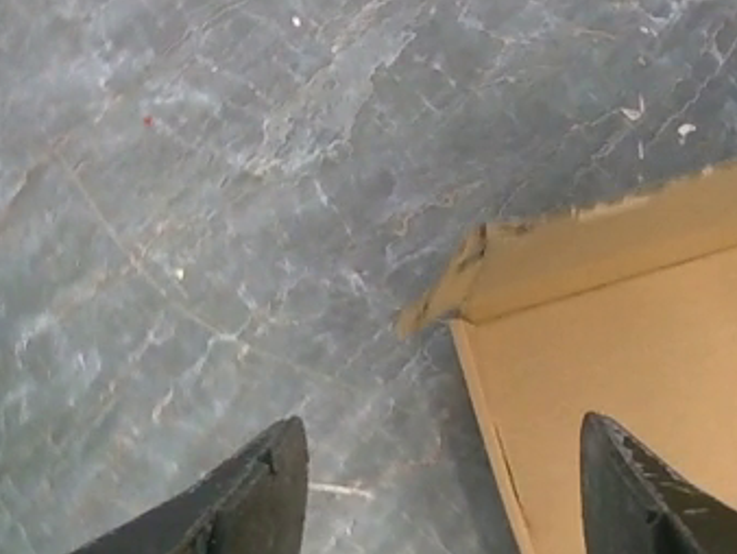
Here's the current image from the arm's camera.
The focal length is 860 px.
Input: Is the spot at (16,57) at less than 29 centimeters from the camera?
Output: No
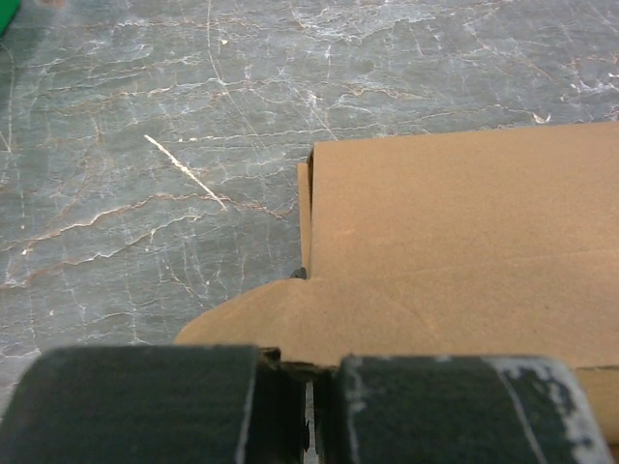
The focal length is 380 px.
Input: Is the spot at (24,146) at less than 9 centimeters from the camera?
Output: No
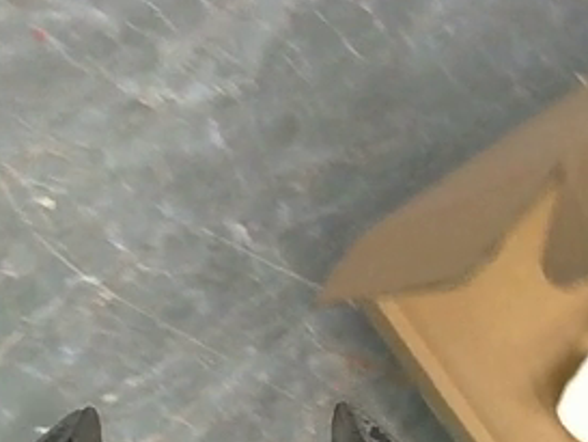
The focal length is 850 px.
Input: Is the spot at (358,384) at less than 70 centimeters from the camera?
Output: Yes
